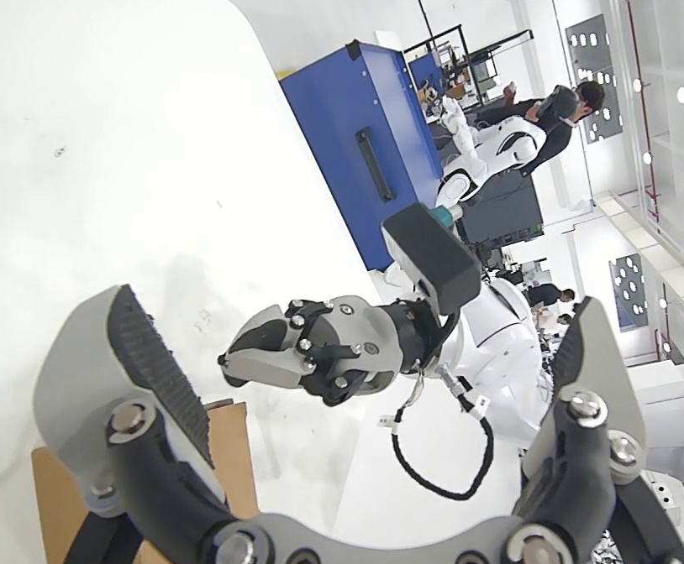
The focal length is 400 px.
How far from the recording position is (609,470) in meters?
0.069

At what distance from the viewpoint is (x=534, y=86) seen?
6136 mm

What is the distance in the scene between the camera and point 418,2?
6.333 meters

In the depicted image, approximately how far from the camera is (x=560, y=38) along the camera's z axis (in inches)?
231.18

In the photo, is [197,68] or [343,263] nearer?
[197,68]

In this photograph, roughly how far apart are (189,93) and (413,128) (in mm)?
684

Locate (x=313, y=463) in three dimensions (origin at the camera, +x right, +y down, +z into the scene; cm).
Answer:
(-3.3, 20.6, 45.5)

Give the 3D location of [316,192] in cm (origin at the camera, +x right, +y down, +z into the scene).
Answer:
(-4.1, -14.5, 66.3)

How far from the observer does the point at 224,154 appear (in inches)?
18.78

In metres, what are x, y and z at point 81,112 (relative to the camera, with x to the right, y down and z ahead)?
(-0.201, -0.130, 0.324)

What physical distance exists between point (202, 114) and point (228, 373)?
13.02 inches

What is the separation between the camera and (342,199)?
79.3cm

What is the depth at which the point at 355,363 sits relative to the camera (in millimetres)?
266

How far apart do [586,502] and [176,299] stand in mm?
349

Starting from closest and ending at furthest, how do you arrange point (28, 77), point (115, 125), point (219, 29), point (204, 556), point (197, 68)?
point (204, 556)
point (28, 77)
point (115, 125)
point (197, 68)
point (219, 29)

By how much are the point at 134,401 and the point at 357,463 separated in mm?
519

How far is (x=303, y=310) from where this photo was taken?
28.9cm

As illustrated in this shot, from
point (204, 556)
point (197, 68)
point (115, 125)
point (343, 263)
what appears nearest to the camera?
point (204, 556)

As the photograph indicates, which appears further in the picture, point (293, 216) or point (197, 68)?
point (293, 216)

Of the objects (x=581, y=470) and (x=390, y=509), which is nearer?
(x=581, y=470)

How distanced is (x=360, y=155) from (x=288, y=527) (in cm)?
74.6

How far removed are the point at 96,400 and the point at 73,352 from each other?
0.041 feet

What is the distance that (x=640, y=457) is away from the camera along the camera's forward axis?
74mm
